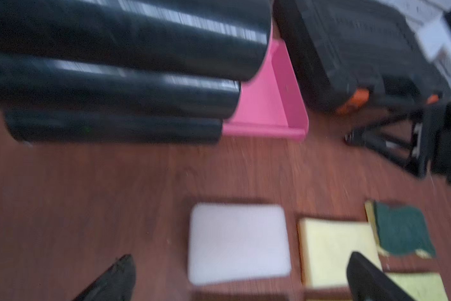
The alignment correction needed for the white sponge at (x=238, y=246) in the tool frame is 0.5 cm left and 11.4 cm down.
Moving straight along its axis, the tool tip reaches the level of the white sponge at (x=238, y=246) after 9.6 cm.
